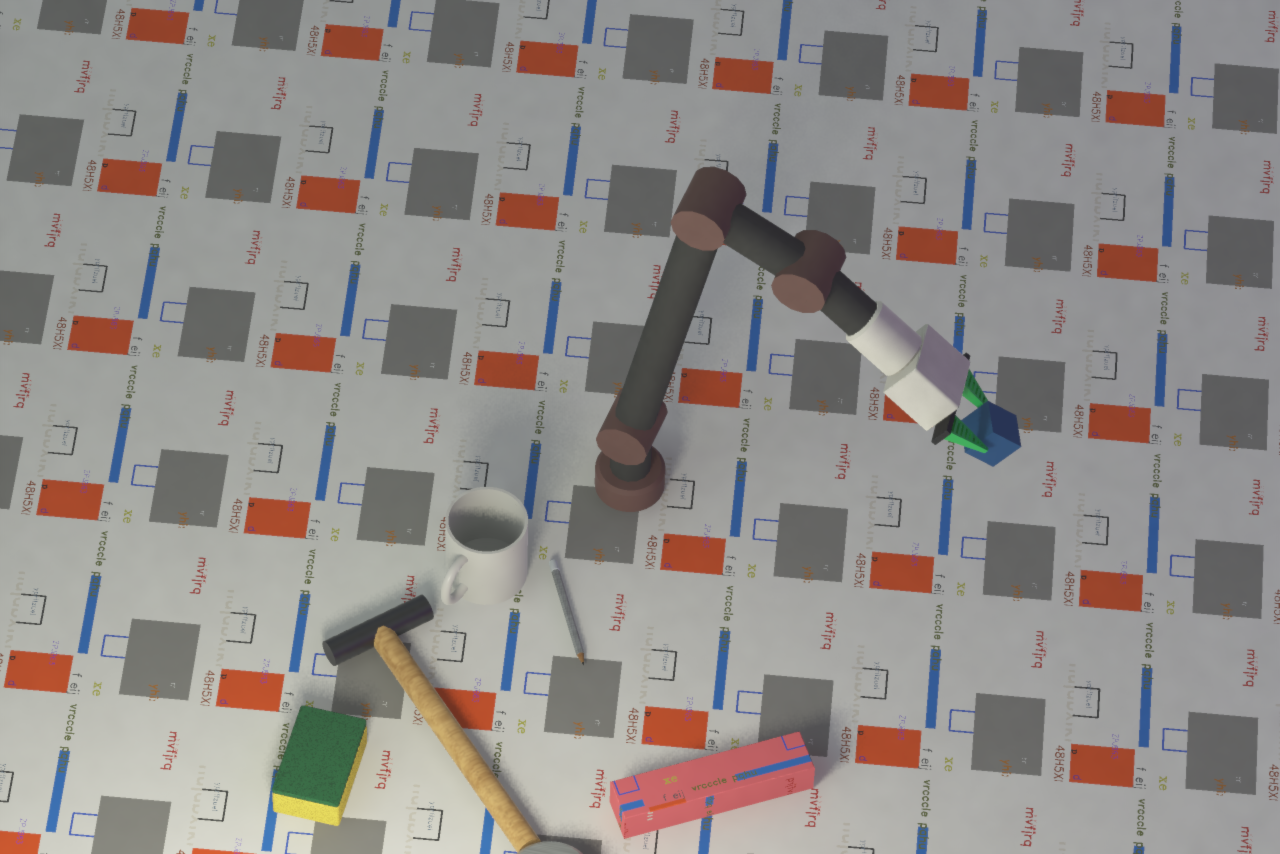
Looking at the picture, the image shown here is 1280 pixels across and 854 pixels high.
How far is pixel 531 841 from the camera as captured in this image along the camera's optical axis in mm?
5481

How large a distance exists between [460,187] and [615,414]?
43.3 cm

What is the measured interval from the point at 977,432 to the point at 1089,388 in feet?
1.383

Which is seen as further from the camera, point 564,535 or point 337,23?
point 337,23

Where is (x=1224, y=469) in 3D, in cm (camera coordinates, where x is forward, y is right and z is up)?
(579.0, 58.6, -4.3)

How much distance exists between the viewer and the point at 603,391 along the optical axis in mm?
5830

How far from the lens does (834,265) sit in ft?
17.655

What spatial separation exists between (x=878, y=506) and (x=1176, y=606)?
313 mm

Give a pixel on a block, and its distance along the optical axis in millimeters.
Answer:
(993, 432), 5433 millimeters

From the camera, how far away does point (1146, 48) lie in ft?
20.071

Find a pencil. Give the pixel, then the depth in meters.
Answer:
(567, 610), 5.660 meters

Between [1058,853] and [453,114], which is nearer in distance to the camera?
[1058,853]

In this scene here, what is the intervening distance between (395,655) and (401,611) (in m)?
0.051

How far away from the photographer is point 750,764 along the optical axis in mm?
5522

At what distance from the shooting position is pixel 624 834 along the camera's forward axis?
5.505 m

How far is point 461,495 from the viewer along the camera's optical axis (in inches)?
222.15

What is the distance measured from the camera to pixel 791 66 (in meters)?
6.091

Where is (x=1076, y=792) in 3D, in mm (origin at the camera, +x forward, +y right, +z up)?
(5556, 420, -352)
